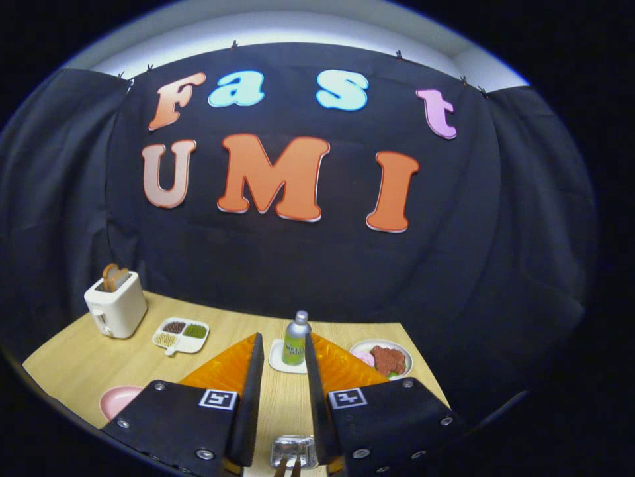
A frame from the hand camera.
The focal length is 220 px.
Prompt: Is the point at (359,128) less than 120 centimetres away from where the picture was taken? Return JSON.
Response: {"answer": true}

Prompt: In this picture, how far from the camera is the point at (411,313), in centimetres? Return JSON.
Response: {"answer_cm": 79.2}

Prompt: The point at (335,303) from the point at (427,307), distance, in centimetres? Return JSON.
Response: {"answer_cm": 40.2}

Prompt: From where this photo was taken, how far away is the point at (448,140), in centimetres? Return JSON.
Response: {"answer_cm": 60.9}

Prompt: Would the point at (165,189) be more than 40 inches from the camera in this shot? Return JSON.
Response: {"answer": false}

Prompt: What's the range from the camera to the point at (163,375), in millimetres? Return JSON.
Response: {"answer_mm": 319}

